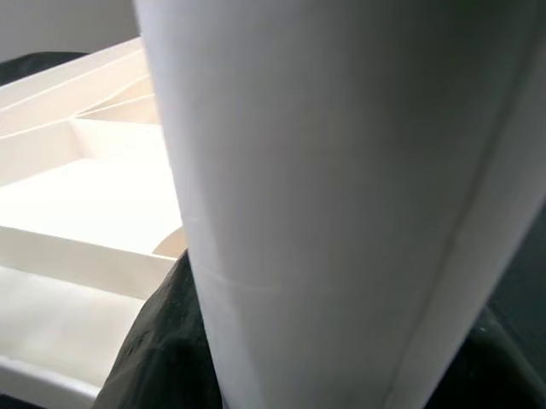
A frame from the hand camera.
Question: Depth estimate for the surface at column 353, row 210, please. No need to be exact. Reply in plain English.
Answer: Roughly 2 inches.

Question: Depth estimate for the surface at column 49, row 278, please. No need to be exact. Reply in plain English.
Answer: Roughly 7 inches.

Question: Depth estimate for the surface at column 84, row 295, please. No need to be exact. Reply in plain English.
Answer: Roughly 7 inches.

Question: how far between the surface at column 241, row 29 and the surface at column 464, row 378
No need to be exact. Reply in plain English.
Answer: Close to 3 inches.

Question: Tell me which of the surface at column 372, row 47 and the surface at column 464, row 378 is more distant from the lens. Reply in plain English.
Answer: The surface at column 464, row 378 lies farther out.

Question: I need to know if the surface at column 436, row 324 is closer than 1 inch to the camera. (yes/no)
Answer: No.

